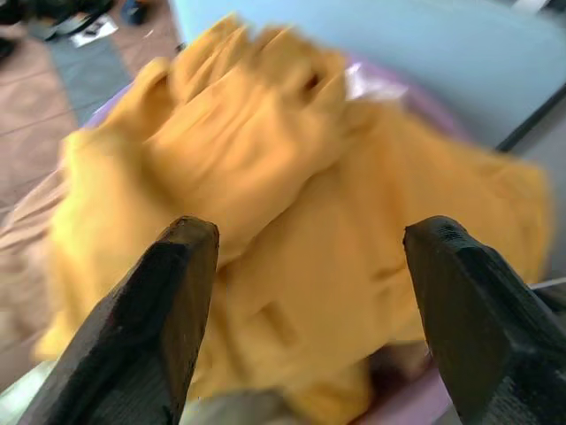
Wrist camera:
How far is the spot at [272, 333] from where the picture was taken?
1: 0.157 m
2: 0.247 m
1
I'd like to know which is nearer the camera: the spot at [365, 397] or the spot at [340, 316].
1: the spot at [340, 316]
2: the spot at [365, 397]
1
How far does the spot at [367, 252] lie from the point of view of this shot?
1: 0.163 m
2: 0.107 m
1
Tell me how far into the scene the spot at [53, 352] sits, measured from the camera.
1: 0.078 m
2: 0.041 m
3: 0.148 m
3
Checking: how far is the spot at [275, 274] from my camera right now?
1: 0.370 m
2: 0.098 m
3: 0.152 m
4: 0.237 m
3
